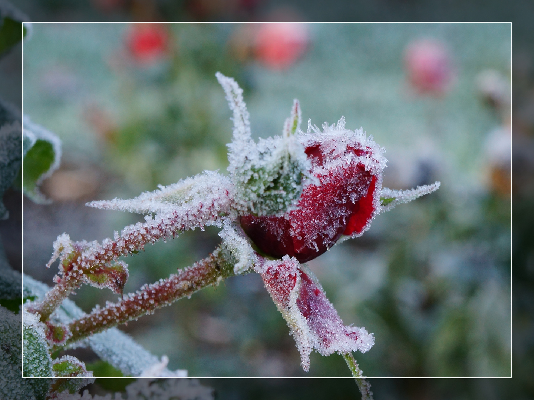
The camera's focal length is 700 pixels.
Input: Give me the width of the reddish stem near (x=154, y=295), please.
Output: 0.4 centimeters
